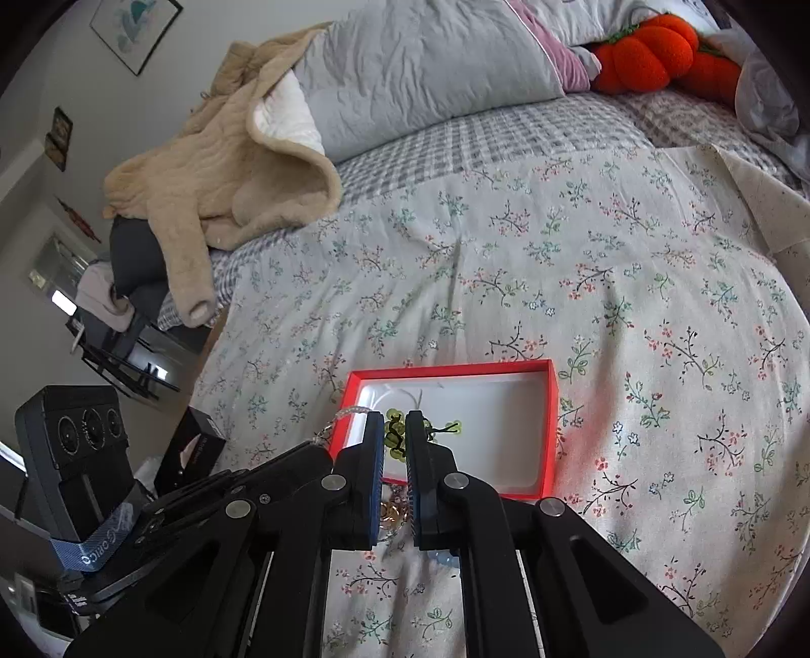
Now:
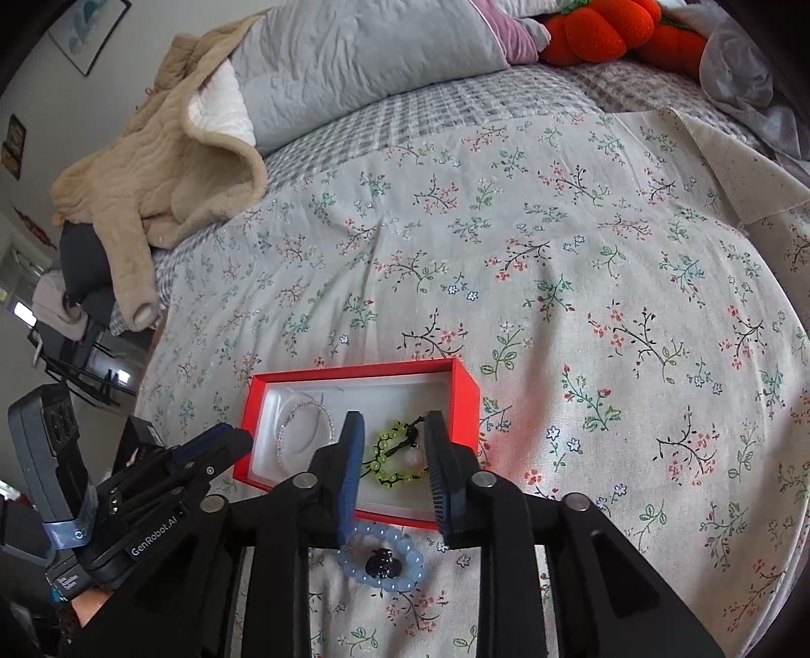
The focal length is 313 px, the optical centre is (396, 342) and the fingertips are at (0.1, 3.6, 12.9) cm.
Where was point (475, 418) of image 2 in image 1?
[556, 415]
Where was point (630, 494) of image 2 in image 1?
[676, 481]
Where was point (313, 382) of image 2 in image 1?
[413, 379]
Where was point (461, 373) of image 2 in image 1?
[553, 374]
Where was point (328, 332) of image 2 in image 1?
[416, 337]
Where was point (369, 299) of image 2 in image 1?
[457, 310]
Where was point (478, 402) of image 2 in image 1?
[557, 402]
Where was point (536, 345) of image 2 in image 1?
[603, 356]
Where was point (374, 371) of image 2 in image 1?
[477, 370]
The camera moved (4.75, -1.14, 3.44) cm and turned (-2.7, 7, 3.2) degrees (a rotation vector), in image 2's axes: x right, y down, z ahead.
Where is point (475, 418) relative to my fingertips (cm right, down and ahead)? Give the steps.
Same point in image 1: (556, 415)
Lens distortion: too large to triangulate
Estimated depth ~ 19.3 cm
Right of the camera ~ 5.1 cm
Down from the camera ~ 4.9 cm
From the fingertips = (right, down, depth) - fingertips = (5.1, 4.9, 19.3) - (0.1, 3.6, 12.9) = (5.0, 1.3, 6.4) cm
Is that point where the fingertips would close? no
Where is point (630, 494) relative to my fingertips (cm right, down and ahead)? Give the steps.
Same point in image 1: (676, 481)
Lens distortion: too large to triangulate
Estimated depth ~ 13.7 cm
Right of the camera ~ 14.7 cm
Down from the camera ~ 9.5 cm
From the fingertips = (right, down, depth) - fingertips = (14.7, 9.5, 13.7) - (0.1, 3.6, 12.9) = (14.6, 5.9, 0.8) cm
Is that point where the fingertips would close? no
